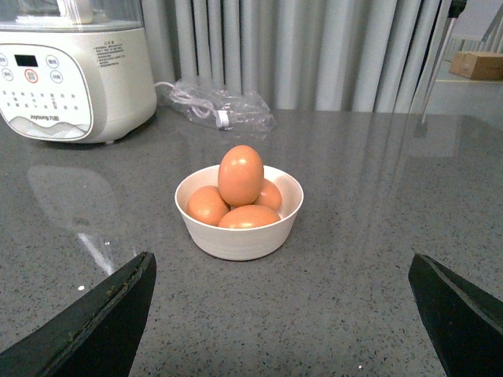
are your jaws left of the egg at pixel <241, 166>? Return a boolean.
false
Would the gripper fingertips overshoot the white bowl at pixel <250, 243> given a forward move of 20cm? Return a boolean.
true
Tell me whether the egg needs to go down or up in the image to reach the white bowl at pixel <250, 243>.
down
